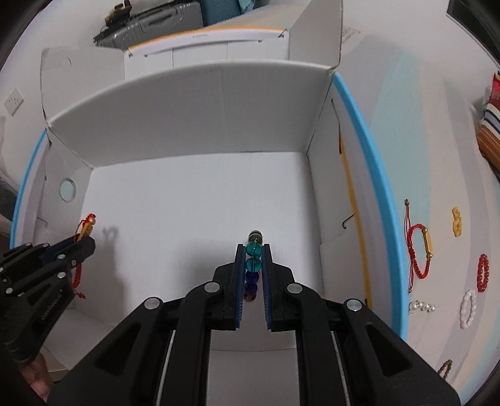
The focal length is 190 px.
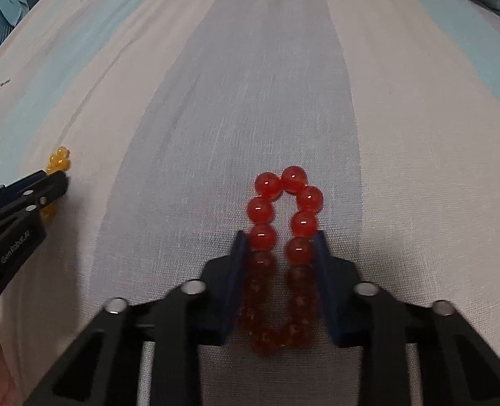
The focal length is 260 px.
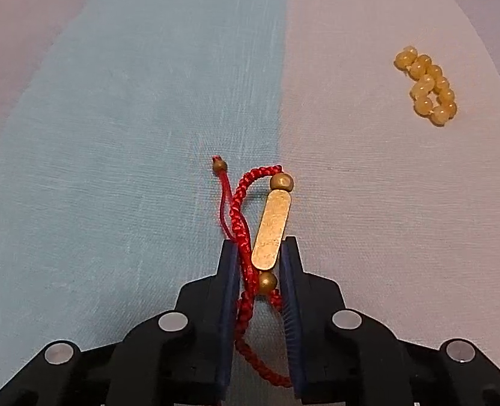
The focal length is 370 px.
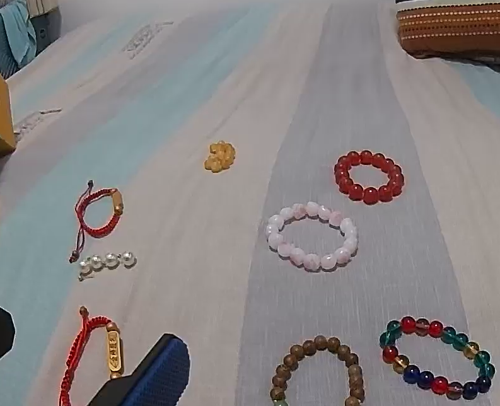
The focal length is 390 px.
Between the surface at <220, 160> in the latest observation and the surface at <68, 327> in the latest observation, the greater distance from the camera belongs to the surface at <220, 160> in the latest observation.
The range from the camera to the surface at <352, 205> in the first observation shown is 0.118 m.
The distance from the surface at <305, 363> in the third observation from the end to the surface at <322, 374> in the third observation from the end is 0.010 m.
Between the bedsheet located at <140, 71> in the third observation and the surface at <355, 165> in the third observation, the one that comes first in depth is the surface at <355, 165> in the third observation.
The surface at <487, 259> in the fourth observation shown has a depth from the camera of 0.253 m.
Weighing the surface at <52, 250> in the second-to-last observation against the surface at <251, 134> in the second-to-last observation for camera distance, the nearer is the surface at <52, 250> in the second-to-last observation.
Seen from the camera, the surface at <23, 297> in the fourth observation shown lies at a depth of 0.289 m.
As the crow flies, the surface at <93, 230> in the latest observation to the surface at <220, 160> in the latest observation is 0.156 m.
